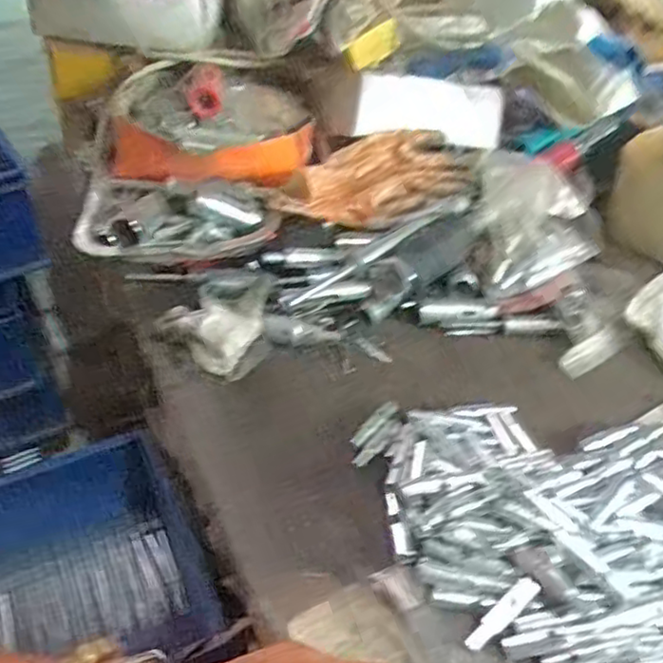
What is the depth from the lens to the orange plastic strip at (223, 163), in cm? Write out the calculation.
Edges: (113, 150), (311, 154)
Real size across the line of sight ≈ 18.2 cm
Size in pixels = √((311 − 113)² + (154 − 150)²) = 198 px
Focal length ≈ 660 px
Distance = focal length × real size / size in pixels = 660 × 18.2 / 198 = 60.7 cm
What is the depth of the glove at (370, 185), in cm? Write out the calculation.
Edges: (272, 209), (439, 134)
Real size across the line of sight ≈ 17.1 cm
Size in pixels = √((439 − 272)² + (209 − 134)²) = 183 px
Distance = focal length × real size / size in pixels = 660 × 17.1 / 183 = 61.7 cm
